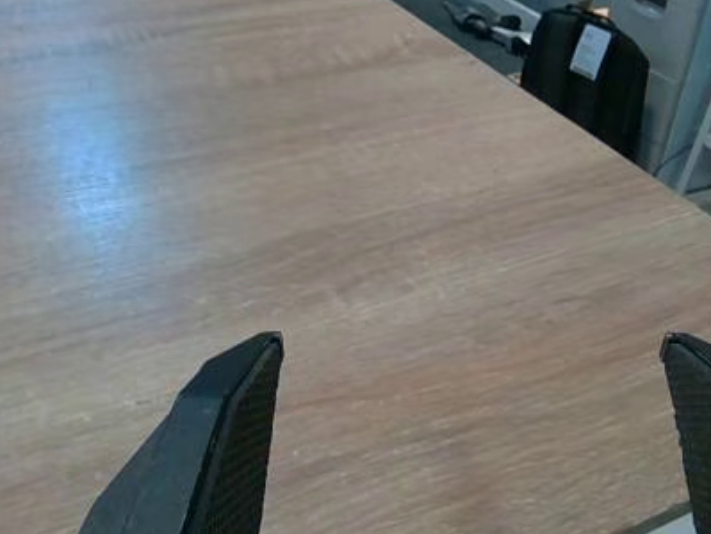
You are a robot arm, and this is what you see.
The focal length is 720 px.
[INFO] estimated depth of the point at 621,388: 10 inches.
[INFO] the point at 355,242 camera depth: 12 inches.
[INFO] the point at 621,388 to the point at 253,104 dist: 11 inches.
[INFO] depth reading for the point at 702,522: 4 inches.
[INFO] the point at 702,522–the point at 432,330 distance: 7 inches.
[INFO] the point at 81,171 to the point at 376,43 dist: 9 inches.
